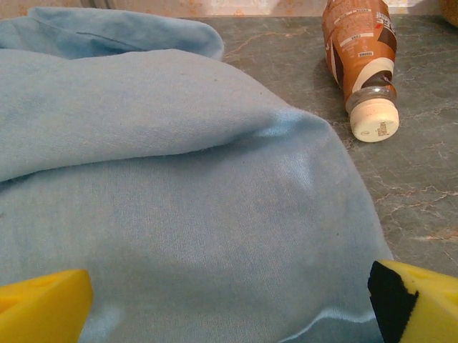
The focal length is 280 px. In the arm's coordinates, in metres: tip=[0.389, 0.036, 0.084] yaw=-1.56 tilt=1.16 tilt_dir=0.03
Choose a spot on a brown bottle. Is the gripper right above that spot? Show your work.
Brown bottle: pixel (361, 64)
Where the gripper would land: (229, 276)
Error right in the picture ≈ 0.106 m
Error up in the picture ≈ 0.177 m
Picture right, in the arm's axes = (cos(yaw), sin(yaw)) = (cos(-1.56), sin(-1.56)) = (0.011, -1.000)
Picture up, in the arm's axes = (-sin(yaw), cos(yaw)) = (1.000, 0.011)
Move = error right × picture right + error up × picture up = 0.106 × (0.011, -1.000) + 0.177 × (1.000, 0.011) = (0.178, -0.104) m
New position = tip + move = (0.389, 0.036) + (0.178, -0.104) = (0.567, -0.068) m
Distance to move = √(0.178² + (-0.104)²) = 0.206 m
Lined up (within 0.02 m)? 0.206 ≥ 0.02, so no
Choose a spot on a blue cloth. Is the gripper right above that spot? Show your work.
Blue cloth: pixel (179, 179)
Where the gripper would land: (229, 276)
Error right in the picture ≈ -0.018 m
Error up in the picture ≈ 0.029 m
Picture right, in the arm's axes = (cos(yaw), sin(yaw)) = (cos(-1.56), sin(-1.56)) = (0.011, -1.000)
Picture up, in the arm's axes = (-sin(yaw), cos(yaw)) = (1.000, 0.011)
Move = error right × picture right + error up × picture up = -0.018 × (0.011, -1.000) + 0.029 × (1.000, 0.011) = (0.029, 0.018) m
New position = tip + move = (0.389, 0.036) + (0.029, 0.018) = (0.418, 0.054) m
Distance to move = √(0.029² + 0.018²) = 0.034 m
Lined up (within 0.02 m)? 0.034 ≥ 0.02, so no
